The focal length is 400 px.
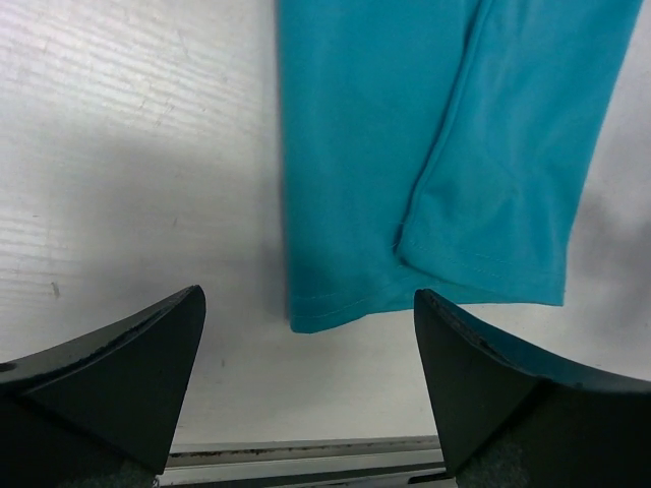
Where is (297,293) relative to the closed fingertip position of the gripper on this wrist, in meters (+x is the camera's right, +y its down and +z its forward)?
(-0.006, 0.004, 0.028)

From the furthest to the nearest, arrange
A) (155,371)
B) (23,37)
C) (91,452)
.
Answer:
(23,37), (155,371), (91,452)

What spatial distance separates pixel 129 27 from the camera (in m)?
0.14

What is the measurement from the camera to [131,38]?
0.14m

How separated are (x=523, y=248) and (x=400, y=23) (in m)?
0.14

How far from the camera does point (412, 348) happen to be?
0.22 m

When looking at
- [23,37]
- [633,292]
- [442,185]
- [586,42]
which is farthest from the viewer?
[633,292]

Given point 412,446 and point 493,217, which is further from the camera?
point 412,446

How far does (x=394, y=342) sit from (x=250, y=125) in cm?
13.1

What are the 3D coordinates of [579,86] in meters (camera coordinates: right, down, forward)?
(0.144, -0.088, 0.223)

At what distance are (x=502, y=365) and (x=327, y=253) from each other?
0.11m

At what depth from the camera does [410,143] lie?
18.5 centimetres

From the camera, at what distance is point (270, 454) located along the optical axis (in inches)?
7.90

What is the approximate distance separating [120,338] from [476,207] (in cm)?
17.2

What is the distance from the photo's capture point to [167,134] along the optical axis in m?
0.15

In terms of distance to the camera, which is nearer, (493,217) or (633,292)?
(493,217)

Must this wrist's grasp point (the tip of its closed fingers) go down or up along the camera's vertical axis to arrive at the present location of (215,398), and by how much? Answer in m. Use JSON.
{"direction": "down", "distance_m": 0.051}

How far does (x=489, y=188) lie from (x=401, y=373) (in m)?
0.11

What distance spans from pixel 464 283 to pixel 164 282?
147 mm

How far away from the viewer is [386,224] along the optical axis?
7.40 inches

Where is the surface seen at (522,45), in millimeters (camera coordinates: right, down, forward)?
(100, -99, 199)

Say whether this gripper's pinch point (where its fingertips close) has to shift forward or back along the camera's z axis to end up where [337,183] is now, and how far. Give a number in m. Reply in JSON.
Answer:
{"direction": "forward", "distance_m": 0.025}

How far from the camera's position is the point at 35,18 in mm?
126

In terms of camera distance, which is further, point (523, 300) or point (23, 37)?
point (523, 300)

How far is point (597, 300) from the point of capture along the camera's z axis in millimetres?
279

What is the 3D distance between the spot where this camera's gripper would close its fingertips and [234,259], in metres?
0.04

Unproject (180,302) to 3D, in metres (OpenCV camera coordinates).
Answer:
(-0.044, 0.018, 0.125)
